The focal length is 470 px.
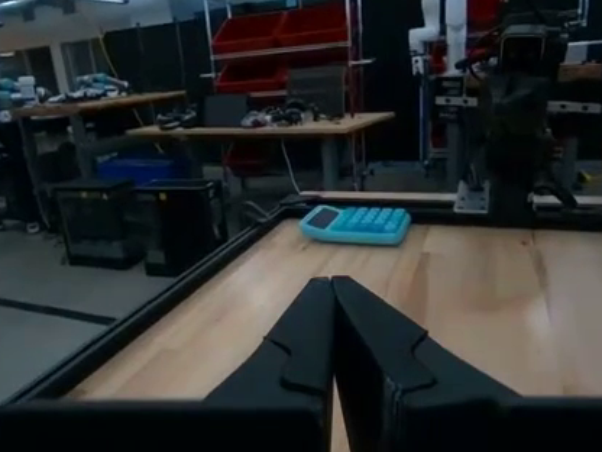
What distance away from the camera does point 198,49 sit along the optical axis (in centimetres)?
429.8

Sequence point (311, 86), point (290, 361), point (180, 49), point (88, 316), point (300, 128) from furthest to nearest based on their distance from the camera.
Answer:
point (180, 49) → point (311, 86) → point (300, 128) → point (88, 316) → point (290, 361)

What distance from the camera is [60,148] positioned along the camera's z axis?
3365mm

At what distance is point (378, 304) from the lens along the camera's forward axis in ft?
0.292

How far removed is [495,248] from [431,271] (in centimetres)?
11.6

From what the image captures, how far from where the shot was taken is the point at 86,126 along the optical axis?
10.803 ft

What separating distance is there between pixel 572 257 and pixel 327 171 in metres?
2.506

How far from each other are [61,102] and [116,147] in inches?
18.72

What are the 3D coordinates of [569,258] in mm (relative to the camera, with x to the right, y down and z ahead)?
(330, 40, 588)

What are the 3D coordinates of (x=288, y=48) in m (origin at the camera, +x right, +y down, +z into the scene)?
(-0.095, -1.316, 3.452)

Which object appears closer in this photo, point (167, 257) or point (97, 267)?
point (167, 257)

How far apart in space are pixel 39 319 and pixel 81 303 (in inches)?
8.42

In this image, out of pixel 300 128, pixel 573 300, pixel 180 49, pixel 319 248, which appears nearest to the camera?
pixel 573 300

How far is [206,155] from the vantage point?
3.646 metres

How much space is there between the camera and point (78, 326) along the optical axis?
216.7 centimetres

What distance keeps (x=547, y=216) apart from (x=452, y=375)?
27.78 inches

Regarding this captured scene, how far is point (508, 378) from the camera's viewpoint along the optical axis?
0.382m

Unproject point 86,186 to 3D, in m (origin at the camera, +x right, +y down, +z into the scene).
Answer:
(-1.309, -0.242, 2.787)

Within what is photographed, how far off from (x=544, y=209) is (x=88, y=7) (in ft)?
18.438

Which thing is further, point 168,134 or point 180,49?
point 180,49

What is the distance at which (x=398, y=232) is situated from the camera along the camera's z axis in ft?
2.186

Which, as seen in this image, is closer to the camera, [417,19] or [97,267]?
[97,267]

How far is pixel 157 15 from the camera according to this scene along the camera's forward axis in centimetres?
495.5
